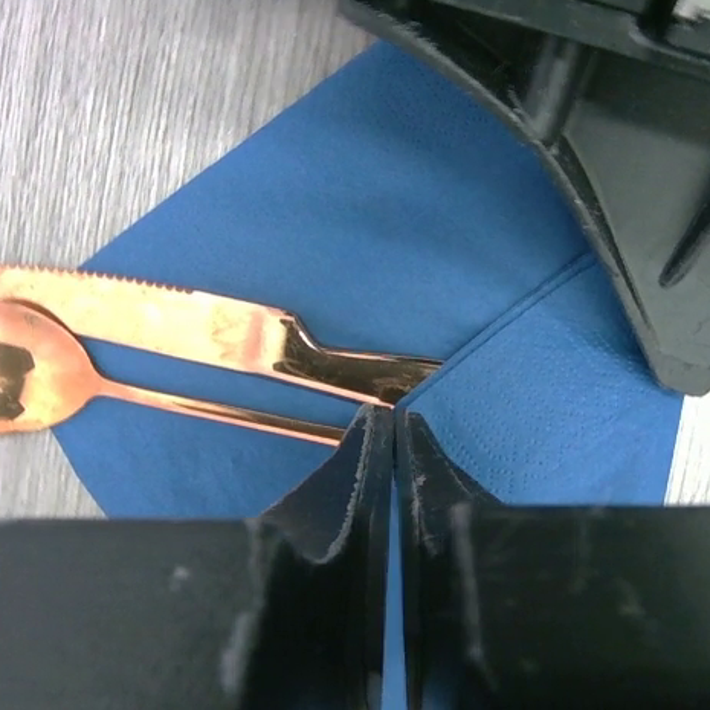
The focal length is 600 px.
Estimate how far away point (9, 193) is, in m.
0.18
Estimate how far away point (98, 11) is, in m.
0.17
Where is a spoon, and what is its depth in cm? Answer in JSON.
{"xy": [2, 368], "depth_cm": 15.6}
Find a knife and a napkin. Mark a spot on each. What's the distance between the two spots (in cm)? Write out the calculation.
Knife: pixel (202, 327), depth ~ 16.8 cm
Napkin: pixel (382, 213), depth ~ 16.6 cm
Difference across the image ~ 6.0 cm
Depth difference = 16.8 - 16.6 = 0.2 cm
Straight-line distance = sqrt(difference across the image**2 + depth difference**2) = sqrt(6.0**2 + 0.2**2) = 6.0 cm
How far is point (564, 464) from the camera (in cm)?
16.1
